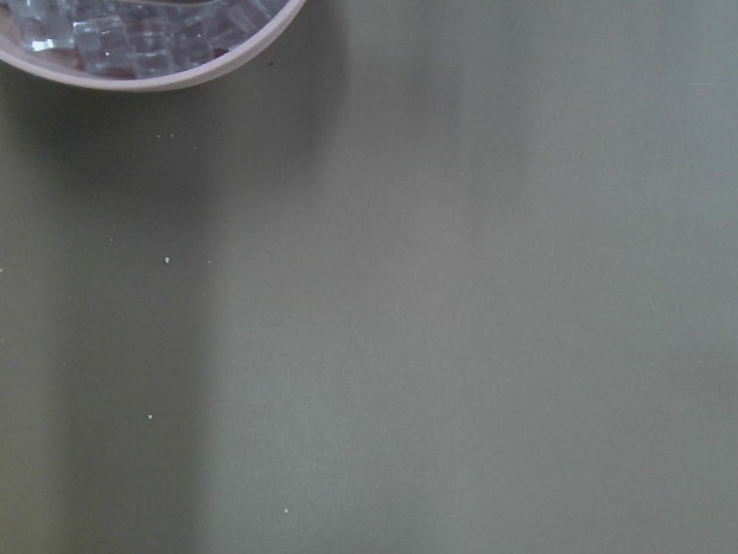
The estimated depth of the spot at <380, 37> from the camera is 33 centimeters.
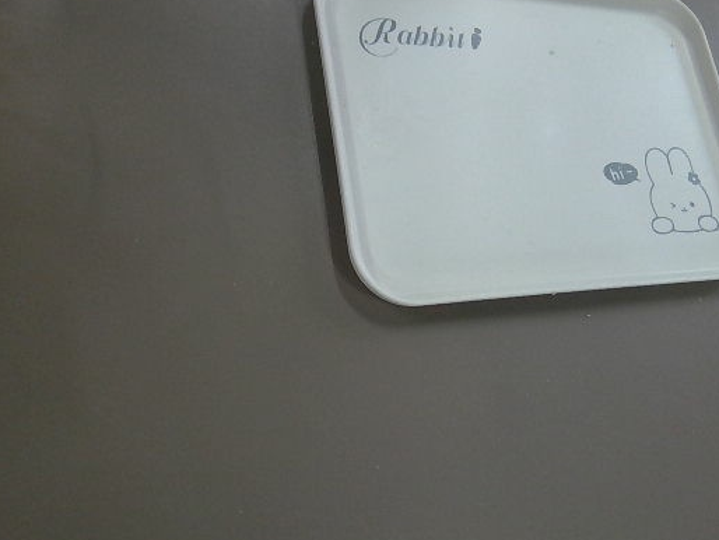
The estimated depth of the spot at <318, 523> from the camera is 31 centimeters.
